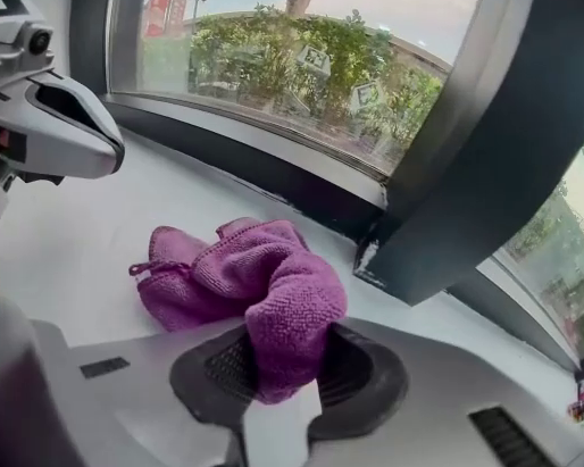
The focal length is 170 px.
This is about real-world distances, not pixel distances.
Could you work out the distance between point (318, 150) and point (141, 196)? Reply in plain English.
Around 22.2 centimetres.
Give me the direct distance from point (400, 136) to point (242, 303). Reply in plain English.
They're about 23.9 centimetres apart.
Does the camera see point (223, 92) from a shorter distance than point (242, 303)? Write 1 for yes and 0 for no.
0
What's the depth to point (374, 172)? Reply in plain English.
Somewhere near 20.1 centimetres.
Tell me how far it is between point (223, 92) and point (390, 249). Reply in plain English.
It comes to 33.3 centimetres.
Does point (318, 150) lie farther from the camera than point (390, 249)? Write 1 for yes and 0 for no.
1
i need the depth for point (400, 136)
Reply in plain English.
The depth is 16.8 centimetres.
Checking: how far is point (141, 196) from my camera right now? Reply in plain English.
It's about 15.3 centimetres away.
